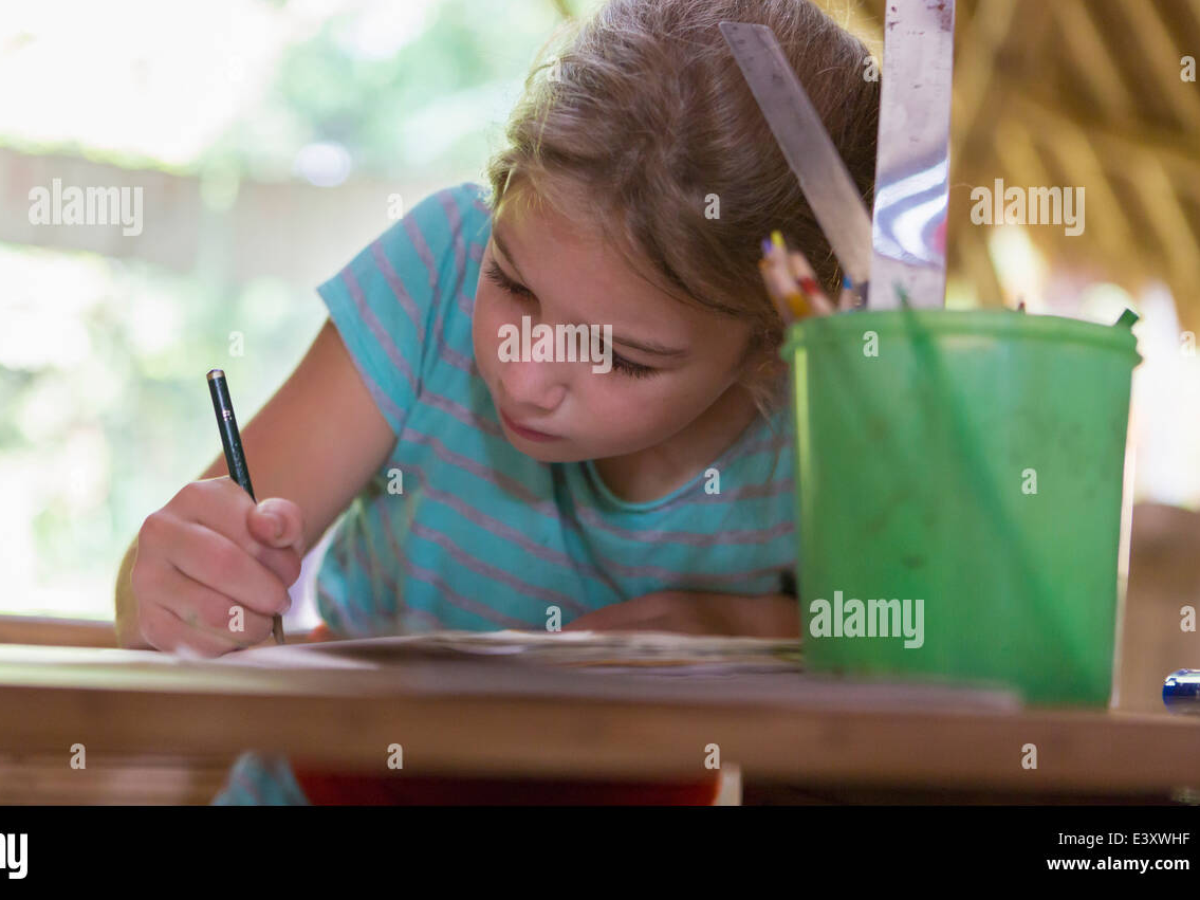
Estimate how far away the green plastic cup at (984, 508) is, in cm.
47.4
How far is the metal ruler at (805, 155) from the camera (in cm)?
57.3
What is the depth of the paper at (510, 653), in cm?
49.9
